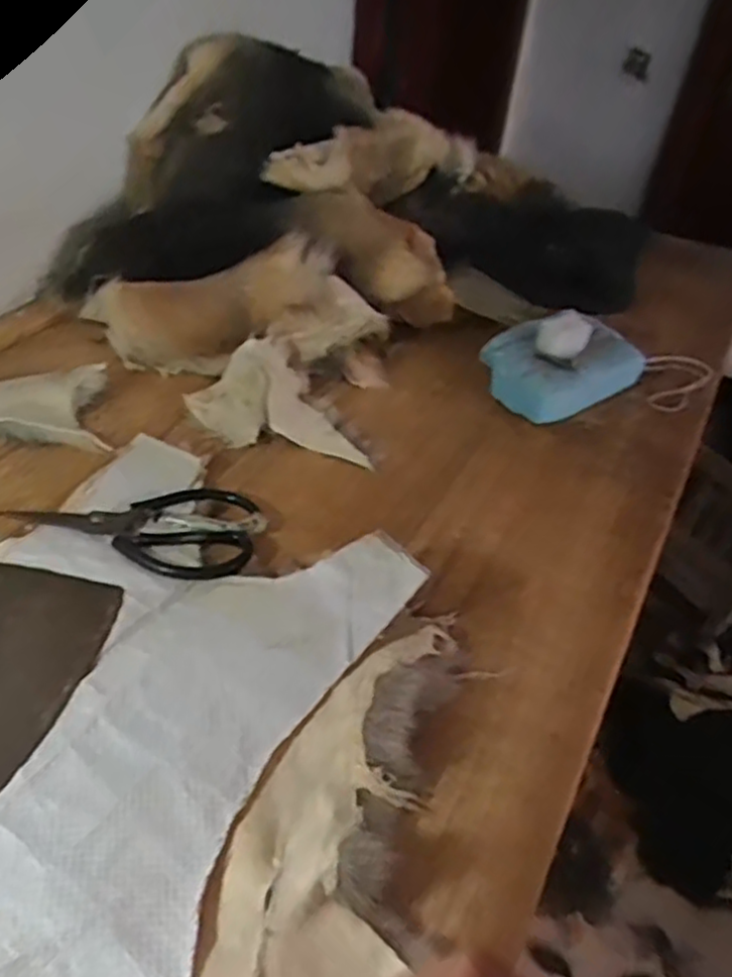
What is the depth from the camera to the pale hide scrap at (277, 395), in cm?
74.4
